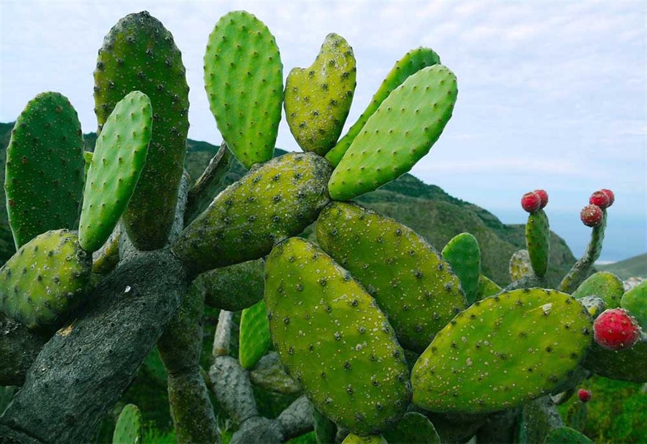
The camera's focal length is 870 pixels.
Measured end to end, the green cactus pad located at (170, 104) is approximately 31.6 centimeters.
Side to side, the width of the red prickly pear fruit located at (616, 329) is about 5.0 centimeters.
The green cactus pad located at (170, 104) has a width of 12.1 centimeters.
Width-wise, the yellow-green cactus pad located at (333, 339) comes in at 13.9 centimeters.
At full length, the yellow-green cactus pad located at (333, 339) measures close to 26.4 centimeters.
